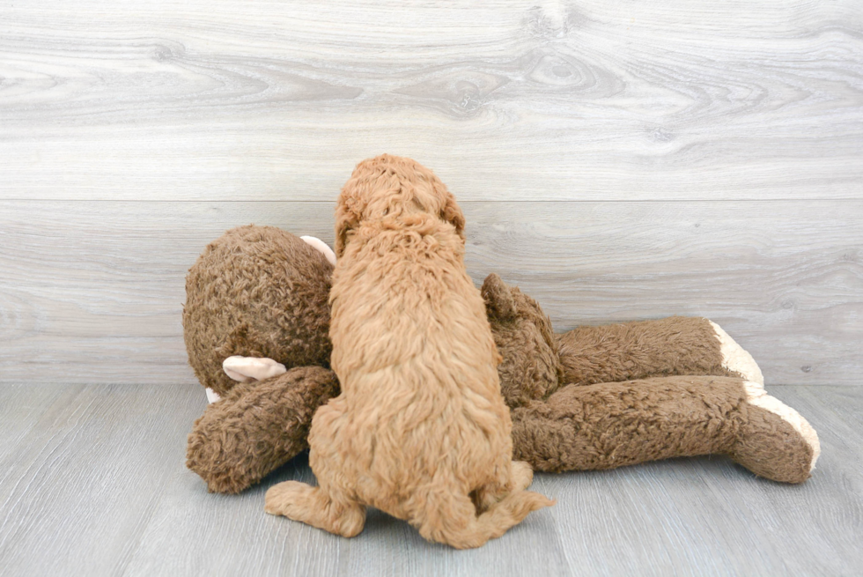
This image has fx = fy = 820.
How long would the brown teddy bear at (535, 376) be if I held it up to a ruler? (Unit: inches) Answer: 22.3 in.
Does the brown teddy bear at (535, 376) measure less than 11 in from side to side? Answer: Yep.
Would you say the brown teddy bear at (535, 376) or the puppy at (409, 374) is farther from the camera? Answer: The brown teddy bear.
